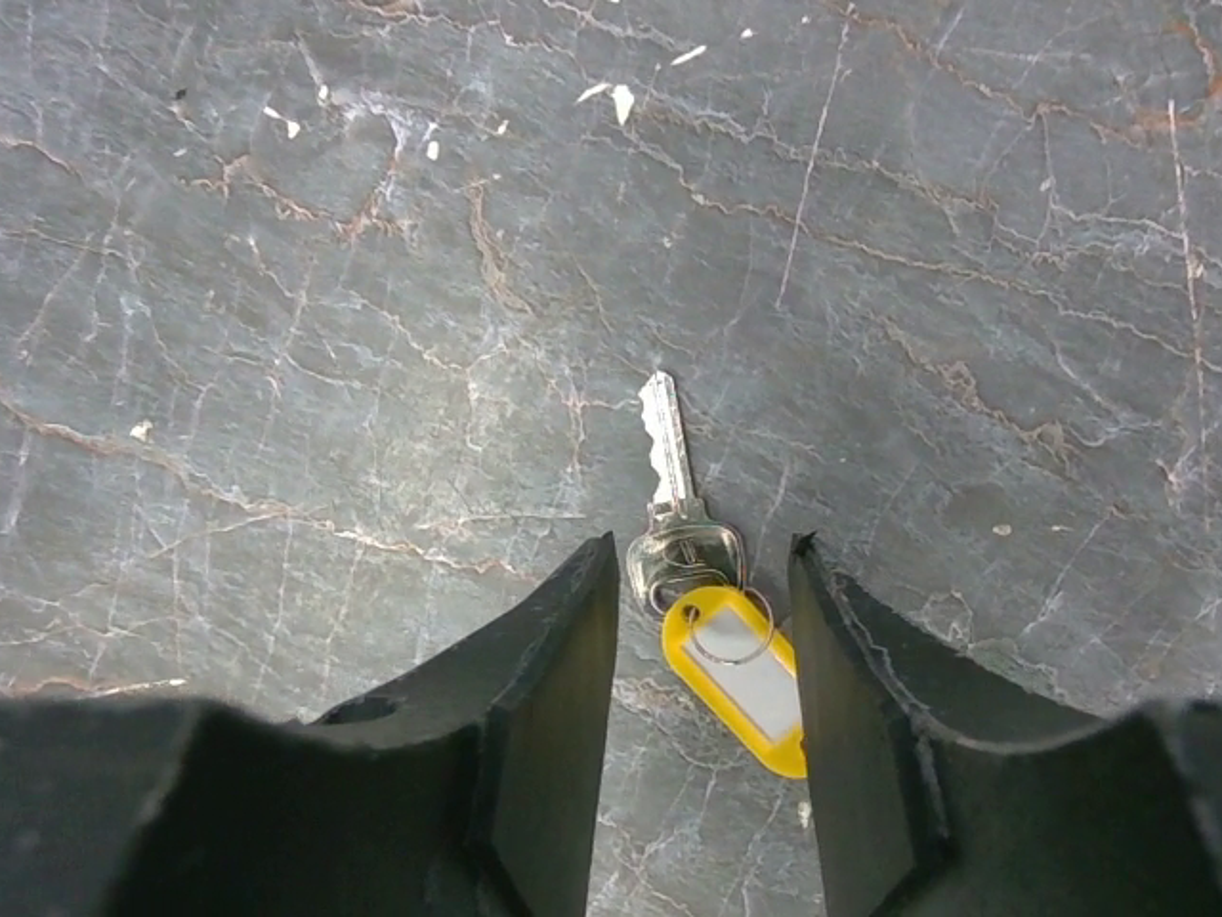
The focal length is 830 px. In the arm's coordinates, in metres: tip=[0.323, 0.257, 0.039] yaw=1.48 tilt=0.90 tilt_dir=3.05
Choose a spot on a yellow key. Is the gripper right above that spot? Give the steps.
Yellow key: pixel (713, 631)
Spot straight below the gripper: (706, 541)
Offset right in the picture ≈ 0.001 m
Offset up in the picture ≈ -0.019 m
Picture right, in the arm's axes = (cos(yaw), sin(yaw)) = (cos(1.48), sin(1.48)) = (0.091, 0.996)
Picture up, in the arm's axes = (-sin(yaw), cos(yaw)) = (-0.996, 0.091)
Move = offset right * picture right + offset up * picture up = 0.001 * (0.091, 0.996) + (-0.019) * (-0.996, 0.091) = (0.019, -0.001) m
New position = tip + move = (0.323, 0.257) + (0.019, -0.001) = (0.342, 0.256) m
Length of the move = sqrt(0.019^2 + (-0.001)^2) = 0.019 m
Lined up (within 0.02 m)? 0.019 < 0.02, so yes
